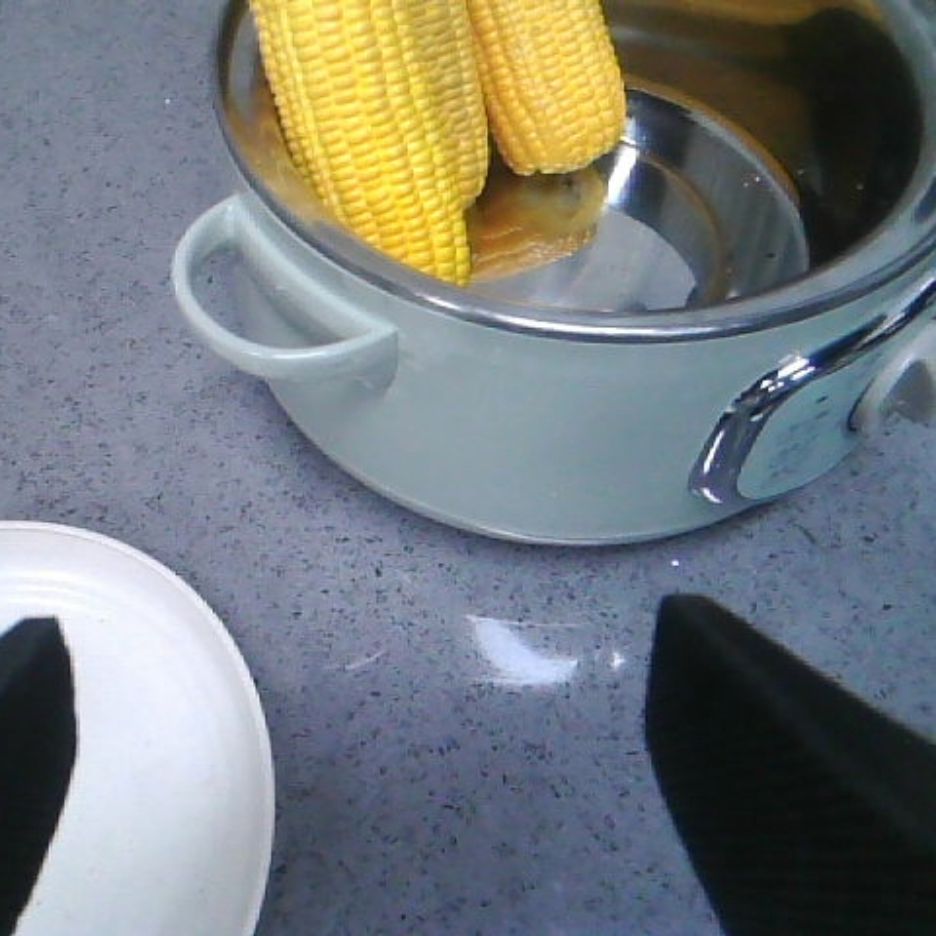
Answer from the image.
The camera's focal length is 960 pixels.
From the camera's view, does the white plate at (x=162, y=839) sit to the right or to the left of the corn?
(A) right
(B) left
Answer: (B) left
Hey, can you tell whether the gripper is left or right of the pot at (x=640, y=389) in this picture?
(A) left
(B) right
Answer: (A) left
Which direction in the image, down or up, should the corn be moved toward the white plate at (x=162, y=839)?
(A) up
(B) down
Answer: (B) down
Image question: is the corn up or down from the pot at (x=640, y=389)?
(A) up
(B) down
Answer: (A) up
